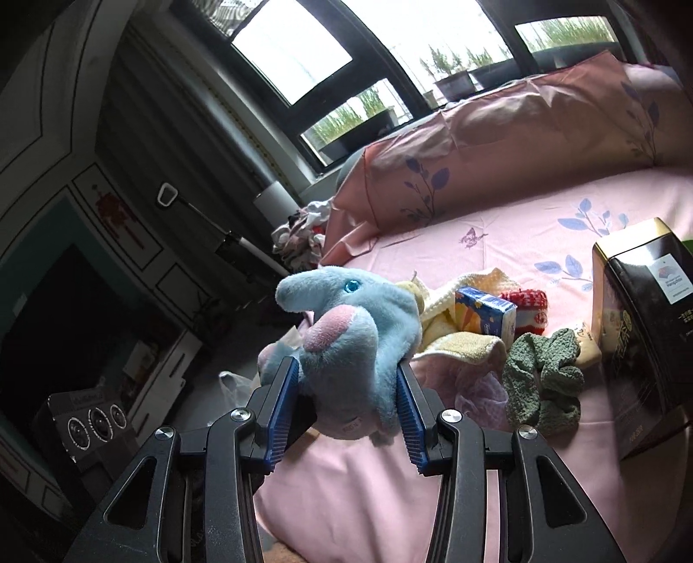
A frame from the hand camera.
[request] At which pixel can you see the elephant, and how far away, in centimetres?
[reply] (359,329), 9.6 cm
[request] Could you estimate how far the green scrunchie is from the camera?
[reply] 17.5 cm
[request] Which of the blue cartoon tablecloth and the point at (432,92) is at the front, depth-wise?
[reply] There isn't a blue cartoon tablecloth in this view.
